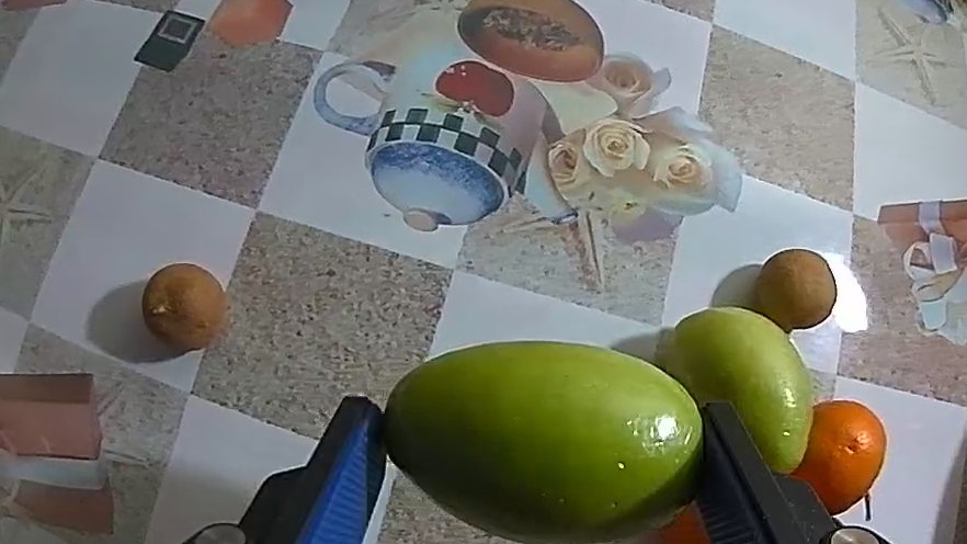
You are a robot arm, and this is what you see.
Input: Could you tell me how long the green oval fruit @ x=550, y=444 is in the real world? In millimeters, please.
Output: Approximately 54 mm.
